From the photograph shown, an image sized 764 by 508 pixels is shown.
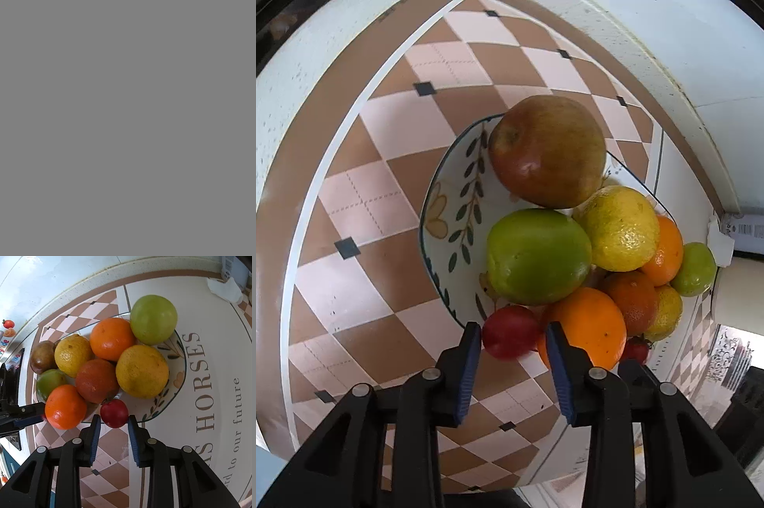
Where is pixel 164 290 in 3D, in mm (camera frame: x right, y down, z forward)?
(83, -185, 181)

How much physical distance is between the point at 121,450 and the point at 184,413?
104mm

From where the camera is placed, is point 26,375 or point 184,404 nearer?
point 184,404

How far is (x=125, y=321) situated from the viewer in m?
0.14

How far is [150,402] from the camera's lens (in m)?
0.14

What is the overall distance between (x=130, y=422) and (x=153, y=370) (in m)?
0.05

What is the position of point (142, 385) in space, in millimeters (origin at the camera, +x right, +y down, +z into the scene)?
(16, 3, 112)

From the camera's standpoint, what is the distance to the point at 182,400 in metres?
0.14

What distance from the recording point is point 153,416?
124mm

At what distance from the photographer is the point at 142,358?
4.31 inches

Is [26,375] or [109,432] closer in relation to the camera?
[109,432]

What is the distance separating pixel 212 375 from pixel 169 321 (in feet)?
0.32

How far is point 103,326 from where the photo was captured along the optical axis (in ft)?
0.44

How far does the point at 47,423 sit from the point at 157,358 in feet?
0.84

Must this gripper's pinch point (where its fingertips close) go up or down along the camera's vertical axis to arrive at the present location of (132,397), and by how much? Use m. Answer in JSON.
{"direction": "up", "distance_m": 0.023}

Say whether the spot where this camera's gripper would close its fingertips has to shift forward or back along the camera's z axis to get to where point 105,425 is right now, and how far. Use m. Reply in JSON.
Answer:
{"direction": "forward", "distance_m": 0.044}

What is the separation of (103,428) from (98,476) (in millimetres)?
95

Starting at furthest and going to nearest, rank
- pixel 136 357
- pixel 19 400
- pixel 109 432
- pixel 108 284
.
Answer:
pixel 19 400 > pixel 108 284 > pixel 109 432 > pixel 136 357

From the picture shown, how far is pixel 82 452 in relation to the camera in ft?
0.20

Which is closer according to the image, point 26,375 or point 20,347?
point 26,375

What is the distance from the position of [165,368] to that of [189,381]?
0.06 m

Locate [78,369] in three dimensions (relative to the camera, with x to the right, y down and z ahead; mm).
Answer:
(-64, -18, 152)

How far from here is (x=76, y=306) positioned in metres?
0.26

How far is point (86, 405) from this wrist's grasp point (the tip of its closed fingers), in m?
0.04

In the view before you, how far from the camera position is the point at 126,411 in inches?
4.71

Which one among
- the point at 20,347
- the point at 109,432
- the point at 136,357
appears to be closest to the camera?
the point at 136,357

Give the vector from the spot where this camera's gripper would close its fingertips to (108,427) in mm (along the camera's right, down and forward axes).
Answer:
(-13, 26, 42)
